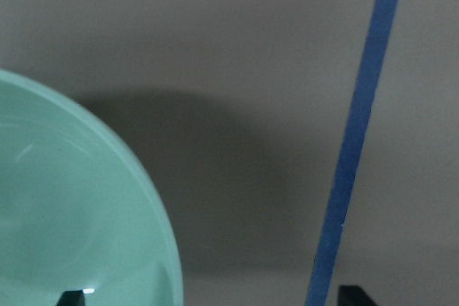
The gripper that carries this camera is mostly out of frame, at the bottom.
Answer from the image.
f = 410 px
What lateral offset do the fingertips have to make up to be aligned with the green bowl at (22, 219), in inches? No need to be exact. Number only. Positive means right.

-3

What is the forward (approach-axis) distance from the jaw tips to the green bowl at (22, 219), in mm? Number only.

35

